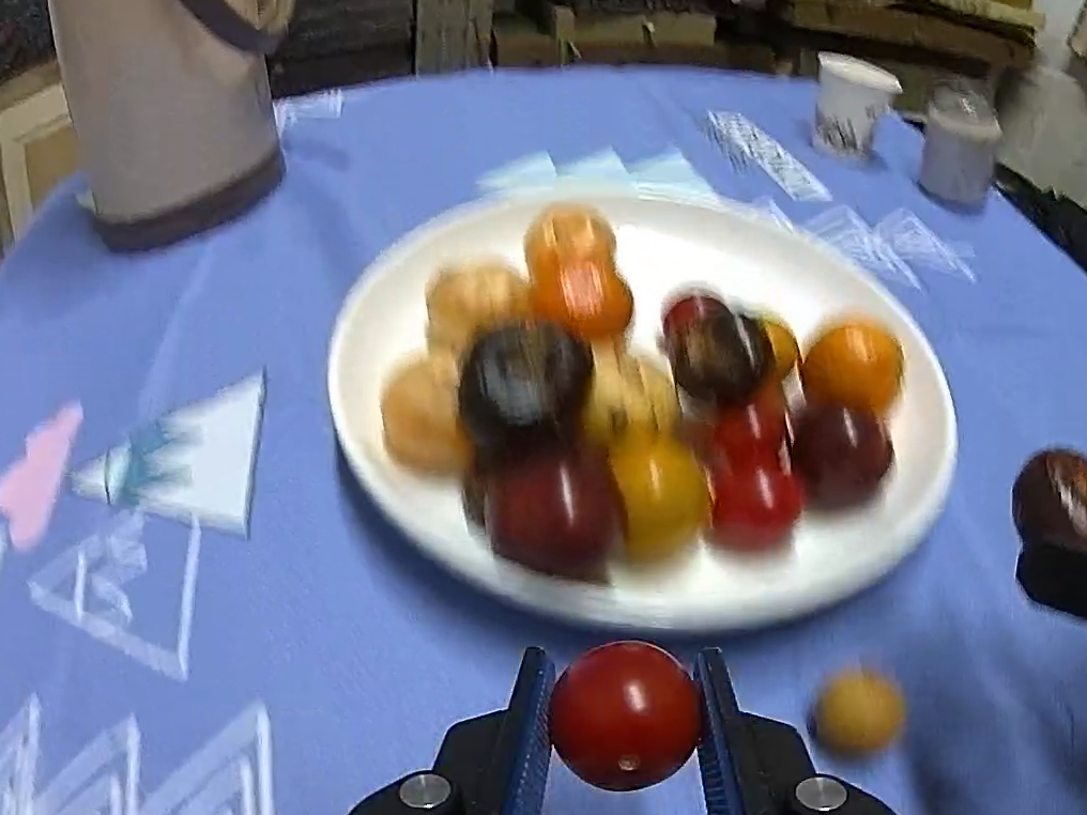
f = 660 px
If you push the white plate @ (899, 544) toward the centre of the photo, on which side of it are you, right or left? Answer: right
If a portrait-mode effect kept the foreground crisp and blurred the background, which of the tall beige thermos @ (161, 29) or the small red tomato @ (624, 712) would end up blurrier? Answer: the tall beige thermos
Panning a tight window horizontally from the small red tomato @ (624, 712) toward the tall beige thermos @ (161, 29): is that a pan to the left or right? Answer: left
Tap the small red tomato @ (624, 712) on its right side, camera view. Does the small red tomato @ (624, 712) end up farther or closer, relative to the tall beige thermos @ (161, 29)? Answer: closer
A rangefinder aimed at the small red tomato @ (624, 712) accidentally measured the small tan fruit @ (856, 712) instead. Is the resulting reading for the small red tomato @ (624, 712) too high or too low? Answer: too high
